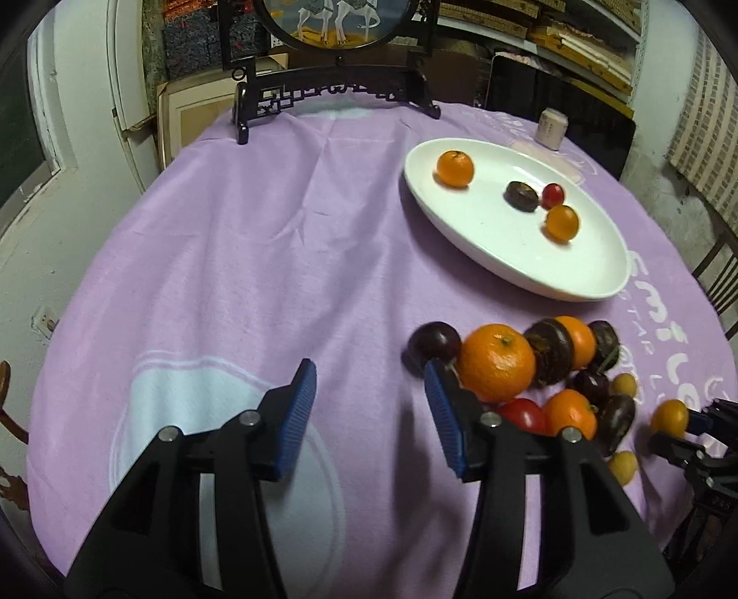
**I want to know how far point (x=406, y=244) is from the camera.**
Roughly 21.3 cm.

**How far away does point (x=274, y=262) sit from the point where this was shot?**
It's about 19.6 cm away.

**Point (x=240, y=89) from point (x=274, y=262), distance?**
About 36.2 cm, straight-line.

**Which object has the greater depth, point (x=231, y=327) or point (x=240, y=89)?**
Point (x=240, y=89) is farther.

**What's the depth of point (x=251, y=271) in this frame?**
It's about 18.8 cm away.

**depth of point (x=480, y=93)**
95.5 cm from the camera.

